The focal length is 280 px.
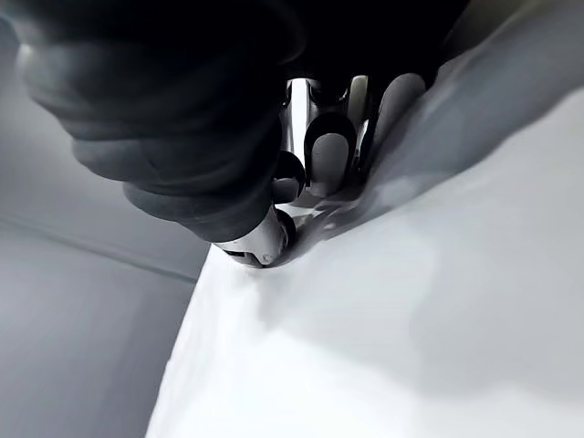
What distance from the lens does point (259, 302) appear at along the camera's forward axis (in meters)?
0.11

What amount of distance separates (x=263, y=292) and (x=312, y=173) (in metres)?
0.05

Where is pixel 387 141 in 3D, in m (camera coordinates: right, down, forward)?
(0.038, -0.032, 0.101)

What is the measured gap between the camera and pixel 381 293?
0.07m

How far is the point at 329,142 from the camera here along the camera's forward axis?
3.59 inches

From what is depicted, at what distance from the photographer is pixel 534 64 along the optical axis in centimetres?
6.9

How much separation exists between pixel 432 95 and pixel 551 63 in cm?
3.0

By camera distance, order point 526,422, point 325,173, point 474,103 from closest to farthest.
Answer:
point 526,422 → point 474,103 → point 325,173

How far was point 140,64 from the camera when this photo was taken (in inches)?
1.55

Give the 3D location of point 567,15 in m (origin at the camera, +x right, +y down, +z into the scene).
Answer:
(0.066, -0.050, 0.060)

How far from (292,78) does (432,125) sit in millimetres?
48

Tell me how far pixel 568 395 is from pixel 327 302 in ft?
0.16

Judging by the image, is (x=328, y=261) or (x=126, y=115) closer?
(x=126, y=115)

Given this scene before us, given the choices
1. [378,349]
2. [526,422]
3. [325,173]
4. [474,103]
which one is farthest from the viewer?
[325,173]

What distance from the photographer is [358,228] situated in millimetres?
93

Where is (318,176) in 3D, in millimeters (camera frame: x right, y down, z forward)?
(12, -20, 102)

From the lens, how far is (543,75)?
2.62 inches

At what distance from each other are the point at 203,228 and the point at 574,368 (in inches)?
3.31

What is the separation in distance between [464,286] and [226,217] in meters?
0.06

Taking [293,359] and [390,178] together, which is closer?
[293,359]

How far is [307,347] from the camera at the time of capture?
6.7 cm

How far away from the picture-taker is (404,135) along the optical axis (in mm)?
96

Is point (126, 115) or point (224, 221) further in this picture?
point (224, 221)
